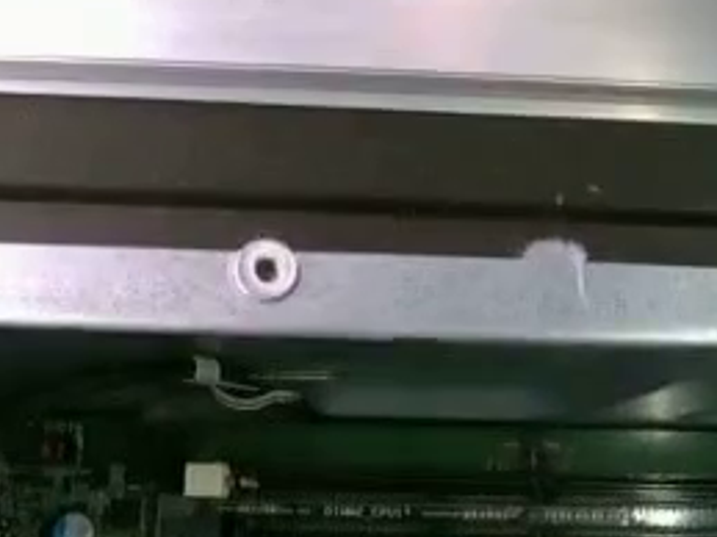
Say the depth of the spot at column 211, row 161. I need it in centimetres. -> around 8.7 centimetres
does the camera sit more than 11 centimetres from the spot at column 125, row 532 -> yes
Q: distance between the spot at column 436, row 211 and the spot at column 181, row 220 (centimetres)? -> around 2.0 centimetres
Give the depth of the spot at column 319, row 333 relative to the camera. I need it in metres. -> around 0.086 metres
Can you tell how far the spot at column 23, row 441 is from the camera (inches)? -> around 8.8 inches
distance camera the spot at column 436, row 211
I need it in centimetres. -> around 8.9 centimetres
